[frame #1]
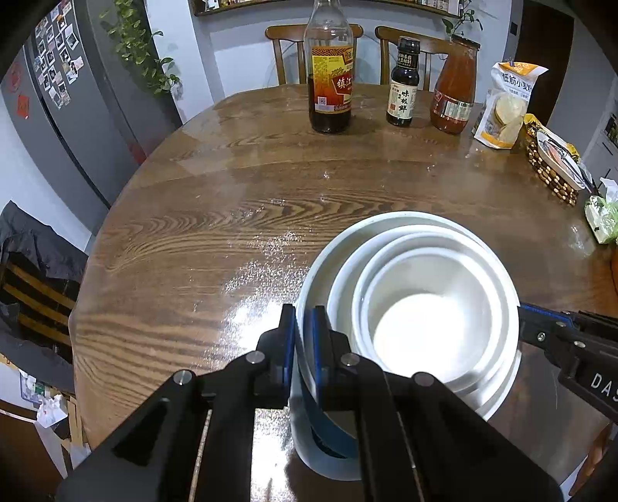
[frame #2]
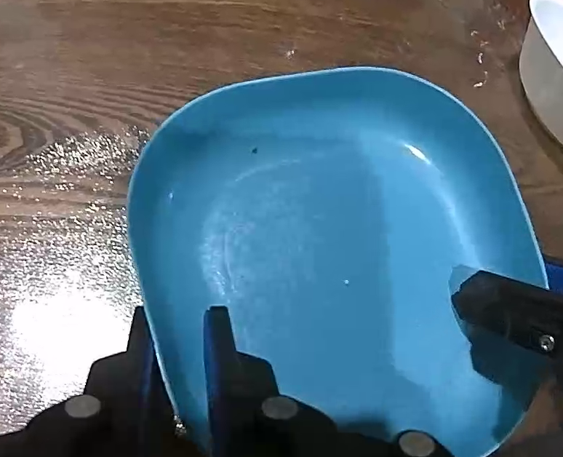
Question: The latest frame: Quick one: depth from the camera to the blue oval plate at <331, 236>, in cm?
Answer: About 14.6 cm.

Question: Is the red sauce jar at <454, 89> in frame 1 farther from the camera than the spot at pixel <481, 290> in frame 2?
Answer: Yep.

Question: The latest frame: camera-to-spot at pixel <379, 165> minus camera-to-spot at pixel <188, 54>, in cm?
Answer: About -2.9 cm.

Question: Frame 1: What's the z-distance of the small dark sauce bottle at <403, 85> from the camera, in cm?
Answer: About 27.0 cm.

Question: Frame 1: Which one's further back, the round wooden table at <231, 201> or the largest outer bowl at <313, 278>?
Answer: The round wooden table.

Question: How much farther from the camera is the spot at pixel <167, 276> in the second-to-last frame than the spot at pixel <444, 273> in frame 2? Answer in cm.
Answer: 6.4 cm.

